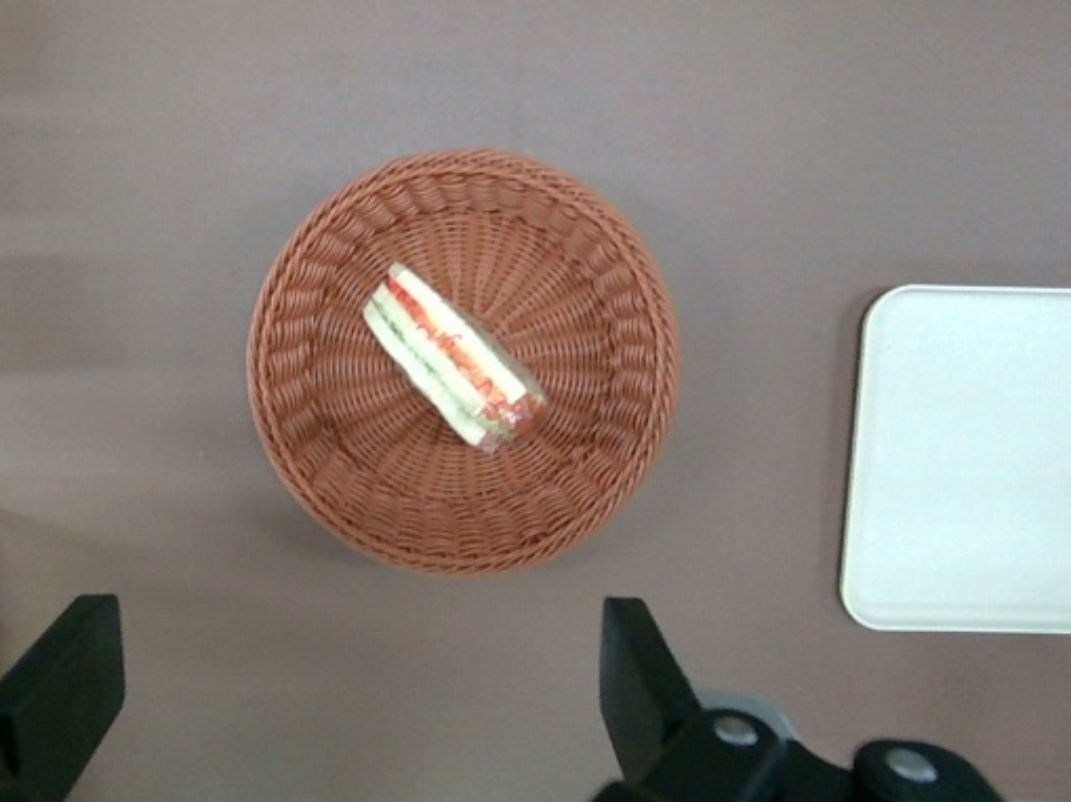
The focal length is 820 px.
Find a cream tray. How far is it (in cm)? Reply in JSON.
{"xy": [983, 457], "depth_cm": 61.3}
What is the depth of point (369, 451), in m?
0.605
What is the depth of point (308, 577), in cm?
63.0
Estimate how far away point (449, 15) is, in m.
0.581
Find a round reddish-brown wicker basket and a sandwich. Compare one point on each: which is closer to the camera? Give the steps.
Round reddish-brown wicker basket: pixel (320, 398), depth ~ 59.9 cm
Sandwich: pixel (457, 356), depth ~ 50.8 cm
Comparison: 50.8 < 59.9
Closer to the camera: sandwich
